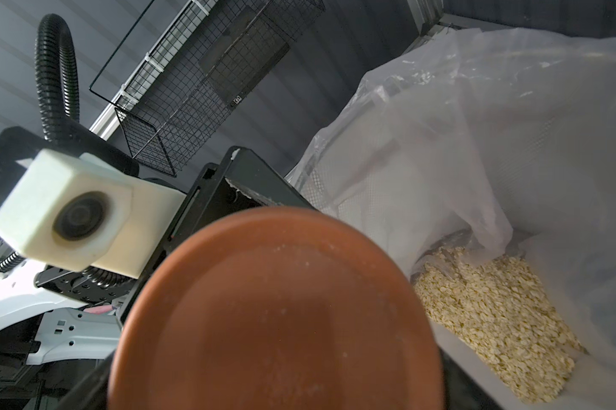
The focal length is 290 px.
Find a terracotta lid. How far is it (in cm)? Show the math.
Location: (278, 345)
Edges: (125, 325), (429, 325)
Apparent span = 429 − 125 = 304 px
Real span ≈ 7.2 cm
Distance = focal length × real span / apparent span = 290 × 7.2 / 304 = 6.9 cm
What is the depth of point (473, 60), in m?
0.184
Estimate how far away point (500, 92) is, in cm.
18.4
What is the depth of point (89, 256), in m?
0.114
